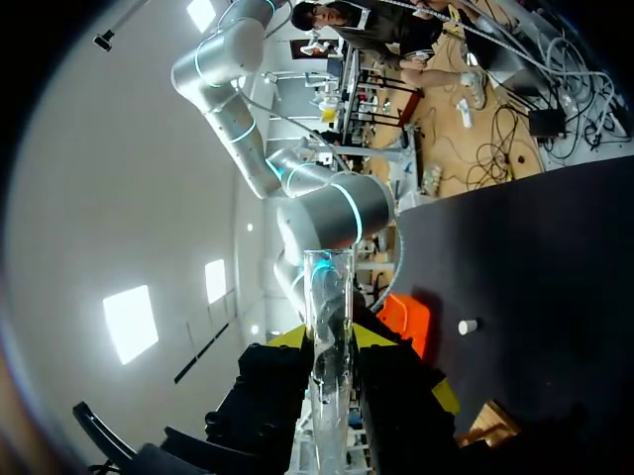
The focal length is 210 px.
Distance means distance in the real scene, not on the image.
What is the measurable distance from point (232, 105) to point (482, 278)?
1.928 ft

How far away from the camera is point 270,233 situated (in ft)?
16.935

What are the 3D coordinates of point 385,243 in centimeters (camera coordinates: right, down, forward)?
(64.6, -4.5, 228.7)

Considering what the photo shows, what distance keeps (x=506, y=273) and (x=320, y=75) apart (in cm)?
529.1

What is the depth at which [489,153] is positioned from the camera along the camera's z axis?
0.903 m

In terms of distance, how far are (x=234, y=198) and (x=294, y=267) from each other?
3.750m

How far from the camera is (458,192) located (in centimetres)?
129.1

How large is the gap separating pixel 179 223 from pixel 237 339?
2.607 metres

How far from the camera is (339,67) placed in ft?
7.914

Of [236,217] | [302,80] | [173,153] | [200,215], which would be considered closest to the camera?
[173,153]

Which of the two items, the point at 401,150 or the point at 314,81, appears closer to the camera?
the point at 401,150

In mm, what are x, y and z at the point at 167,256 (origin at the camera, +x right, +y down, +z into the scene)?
(-1726, 95, 1795)

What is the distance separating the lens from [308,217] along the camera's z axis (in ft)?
0.884

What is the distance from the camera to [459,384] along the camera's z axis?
26.1 centimetres

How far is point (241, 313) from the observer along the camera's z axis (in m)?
3.736

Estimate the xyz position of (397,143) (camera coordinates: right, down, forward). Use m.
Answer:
(0.806, -1.201, 2.123)

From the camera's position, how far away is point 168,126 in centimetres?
148.2

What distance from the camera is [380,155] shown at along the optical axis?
213.9 centimetres

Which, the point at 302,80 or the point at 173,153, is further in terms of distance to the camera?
the point at 302,80

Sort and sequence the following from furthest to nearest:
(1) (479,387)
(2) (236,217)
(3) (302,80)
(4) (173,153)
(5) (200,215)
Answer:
(3) (302,80) → (2) (236,217) → (5) (200,215) → (4) (173,153) → (1) (479,387)

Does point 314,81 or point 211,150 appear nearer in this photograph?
point 211,150

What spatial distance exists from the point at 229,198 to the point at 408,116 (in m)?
3.100

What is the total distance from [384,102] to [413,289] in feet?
11.381
